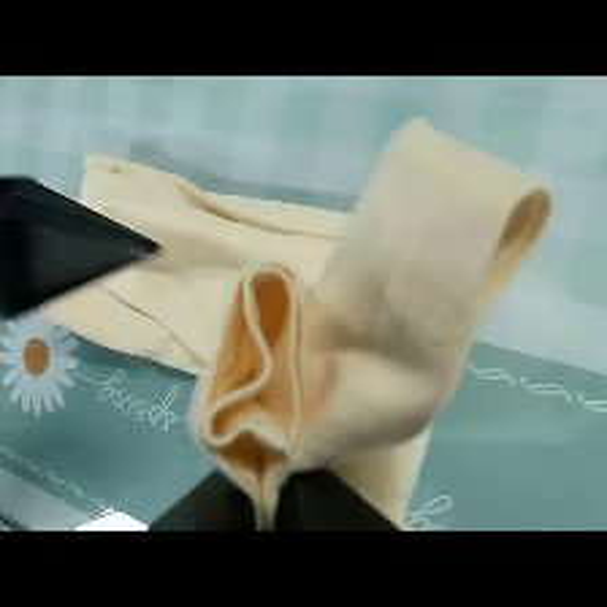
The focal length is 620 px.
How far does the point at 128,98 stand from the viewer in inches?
23.03

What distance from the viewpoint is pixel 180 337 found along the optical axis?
0.54 metres

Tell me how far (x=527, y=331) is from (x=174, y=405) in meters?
0.30

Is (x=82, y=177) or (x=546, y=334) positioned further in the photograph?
(x=82, y=177)

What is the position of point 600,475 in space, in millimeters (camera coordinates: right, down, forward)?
(208, 85, 386)

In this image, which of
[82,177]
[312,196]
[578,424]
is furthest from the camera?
[82,177]

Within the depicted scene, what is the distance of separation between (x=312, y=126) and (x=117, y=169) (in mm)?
191

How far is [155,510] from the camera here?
56.4cm

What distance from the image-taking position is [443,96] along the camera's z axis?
43.8 cm

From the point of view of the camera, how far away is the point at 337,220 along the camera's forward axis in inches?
18.60

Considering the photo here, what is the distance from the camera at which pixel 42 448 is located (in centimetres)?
63.9

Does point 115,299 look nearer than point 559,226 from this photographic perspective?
No

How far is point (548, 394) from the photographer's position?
0.40 meters

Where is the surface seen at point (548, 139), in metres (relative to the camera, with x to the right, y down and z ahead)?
(0.185, -0.129, 0.404)

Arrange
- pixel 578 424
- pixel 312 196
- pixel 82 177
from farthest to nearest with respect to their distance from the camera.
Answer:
pixel 82 177, pixel 312 196, pixel 578 424

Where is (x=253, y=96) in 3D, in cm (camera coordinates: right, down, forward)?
(-0.8, -20.1, 51.7)

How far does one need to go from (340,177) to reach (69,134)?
1.002 feet

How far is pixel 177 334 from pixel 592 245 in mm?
321

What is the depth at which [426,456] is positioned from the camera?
1.447 feet

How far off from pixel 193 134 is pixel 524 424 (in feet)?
1.18

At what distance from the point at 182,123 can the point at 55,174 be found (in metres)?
0.17

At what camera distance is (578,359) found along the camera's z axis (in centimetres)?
39.3

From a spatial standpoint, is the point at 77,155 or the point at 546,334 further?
the point at 77,155
